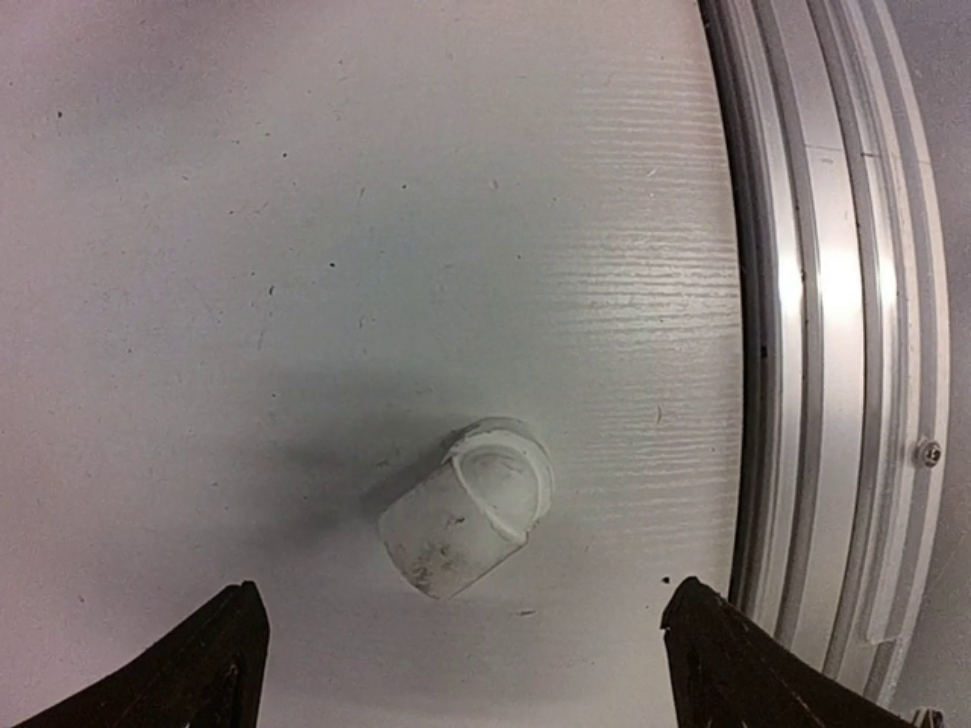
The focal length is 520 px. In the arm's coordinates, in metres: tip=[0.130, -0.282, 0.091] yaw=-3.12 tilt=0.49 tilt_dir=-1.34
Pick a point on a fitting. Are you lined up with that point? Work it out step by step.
Fitting: pixel (463, 524)
Going straight down, the gripper lands at: (490, 554)
Gap right in the image ≈ -0.007 m
Gap up in the image ≈ 0.009 m
Image right, in the arm's axes = (cos(yaw), sin(yaw)) = (cos(-3.12), sin(-3.12)) = (-1.000, -0.022)
Image up, in the arm's axes = (-sin(yaw), cos(yaw)) = (0.022, -1.000)
Move = gap right × image right + gap up × image up = -0.007 × (-1.000, -0.022) + 0.009 × (0.022, -1.000) = (0.007, -0.009) m
New position = tip + move = (0.130, -0.282) + (0.007, -0.009) = (0.137, -0.291) m
Distance to move = √(0.007² + (-0.009)²) = 0.011 m
Lined up (within 0.02 m)? 0.011 < 0.02, so yes
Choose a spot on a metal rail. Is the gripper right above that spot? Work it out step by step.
Metal rail: pixel (818, 332)
Going straight down, the gripper lands at: (490, 554)
Gap right in the image ≈ 0.120 m
Gap up in the image ≈ 0.062 m
Image right, in the arm's axes = (cos(yaw), sin(yaw)) = (cos(-3.12), sin(-3.12)) = (-1.000, -0.022)
Image up, in the arm's axes = (-sin(yaw), cos(yaw)) = (0.022, -1.000)
Move = gap right × image right + gap up × image up = 0.120 × (-1.000, -0.022) + 0.062 × (0.022, -1.000) = (-0.119, -0.065) m
New position = tip + move = (0.130, -0.282) + (-0.119, -0.065) = (0.011, -0.347) m
Distance to move = √((-0.119)² + (-0.065)²) = 0.136 m
Lined up (within 0.02 m)? 0.136 ≥ 0.02, so no
